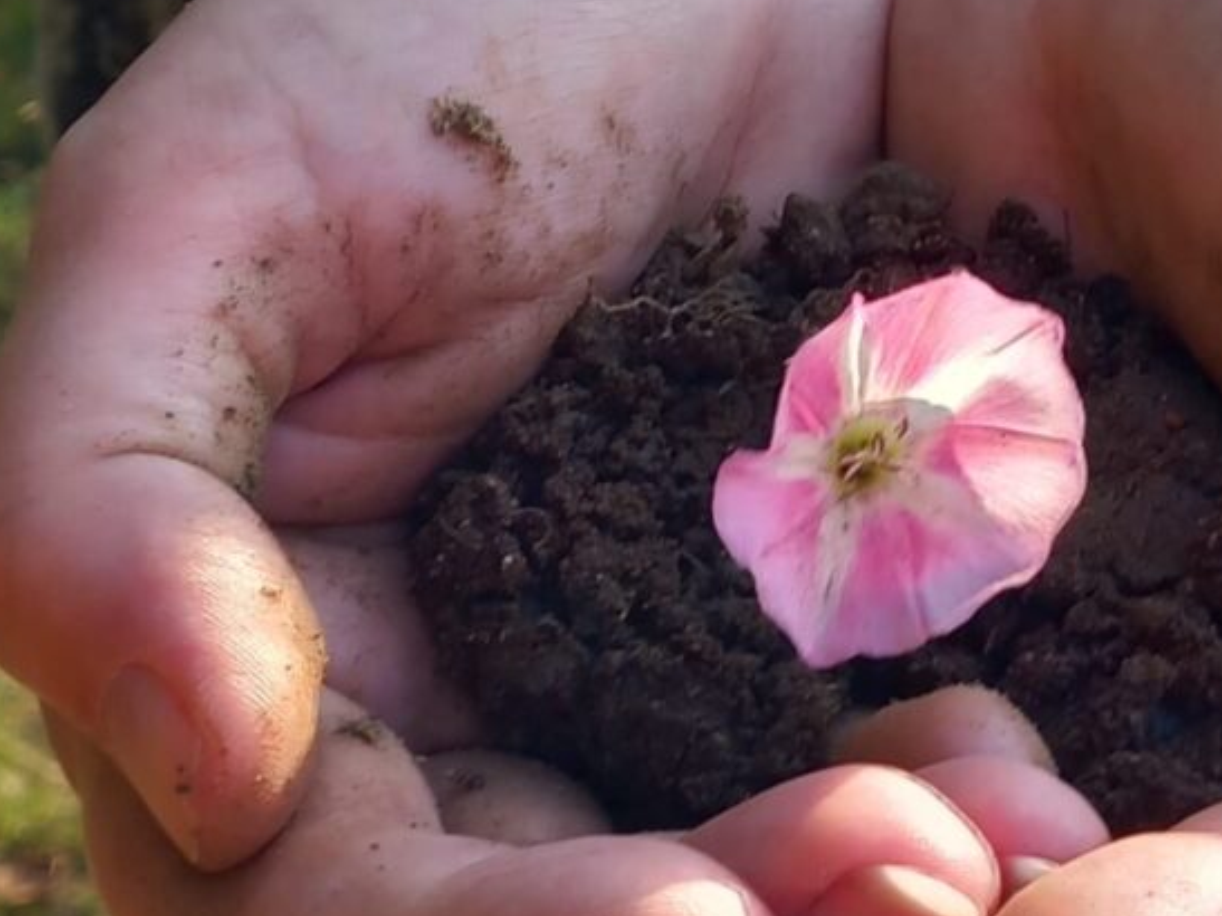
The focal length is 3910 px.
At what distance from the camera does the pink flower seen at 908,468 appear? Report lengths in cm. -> About 37.5 centimetres from the camera.
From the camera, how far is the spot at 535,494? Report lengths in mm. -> Maybe 377 millimetres.
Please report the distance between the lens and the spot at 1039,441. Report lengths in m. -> It's about 0.373 metres away.
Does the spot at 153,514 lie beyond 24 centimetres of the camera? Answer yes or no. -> yes
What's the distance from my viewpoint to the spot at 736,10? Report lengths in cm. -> That's 40.0 centimetres.
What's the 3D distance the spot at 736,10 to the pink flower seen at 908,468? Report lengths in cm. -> Around 5.6 centimetres, point to point.
